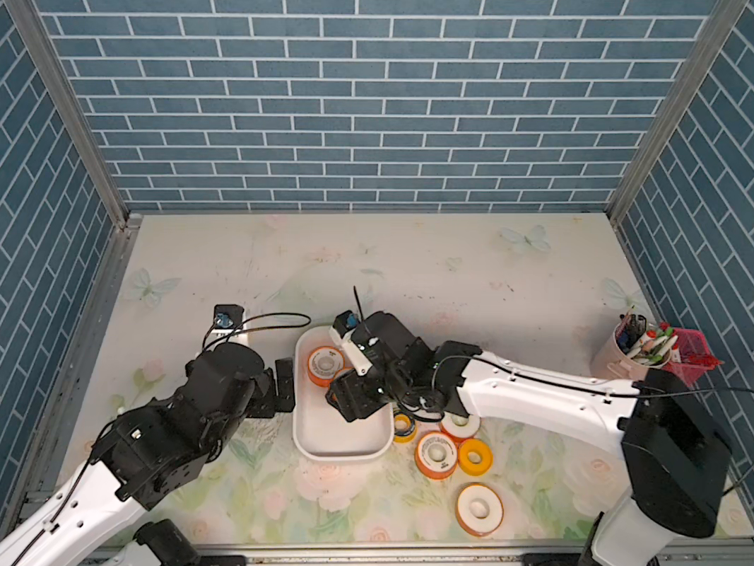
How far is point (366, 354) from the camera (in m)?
0.672
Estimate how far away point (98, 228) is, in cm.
120.1
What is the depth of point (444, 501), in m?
0.831
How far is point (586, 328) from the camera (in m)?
1.045
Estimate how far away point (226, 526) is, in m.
0.808
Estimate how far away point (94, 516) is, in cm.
45.2
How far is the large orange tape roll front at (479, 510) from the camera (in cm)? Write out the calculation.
Endpoints: (468, 532), (490, 487)
Actual size: about 7.6 cm
Size in pixels = sqrt((490 - 468)^2 + (532 - 487)^2) = 50 px
Focal length: about 520 px
Distance = focal length * actual size / size in pixels = 520 * 7.6 / 50 = 79.0 cm
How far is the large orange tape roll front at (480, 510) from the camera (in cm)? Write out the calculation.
Endpoints: (457, 498), (502, 521)
Actual size: about 7.4 cm
Size in pixels = sqrt((502 - 457)^2 + (521 - 498)^2) = 51 px
Distance = focal length * actual size / size in pixels = 520 * 7.4 / 51 = 75.5 cm
